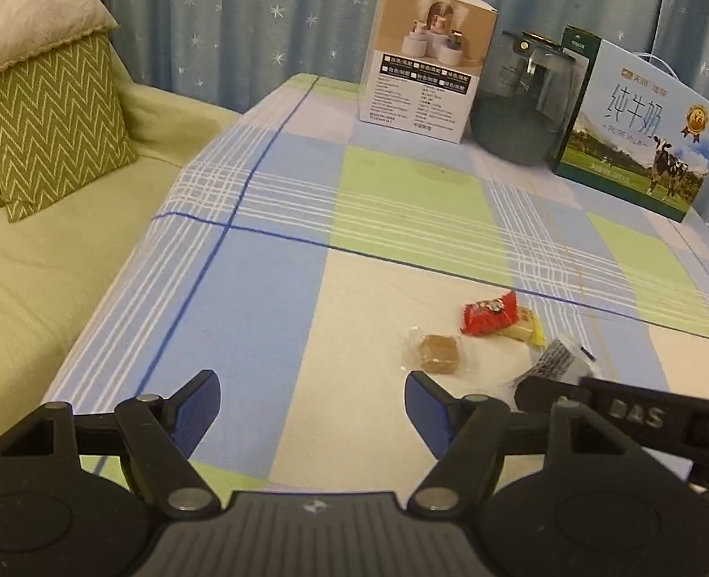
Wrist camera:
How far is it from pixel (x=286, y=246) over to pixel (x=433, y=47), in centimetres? About 31.5 centimetres apart.
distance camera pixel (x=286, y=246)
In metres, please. Roughly 0.295 metres.
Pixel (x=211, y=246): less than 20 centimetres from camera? No.
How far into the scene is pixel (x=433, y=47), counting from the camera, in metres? Looks like 0.427 metres.
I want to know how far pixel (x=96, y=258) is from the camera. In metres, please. Approximately 0.682 metres.
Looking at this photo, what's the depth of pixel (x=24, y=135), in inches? Approximately 25.6 inches.
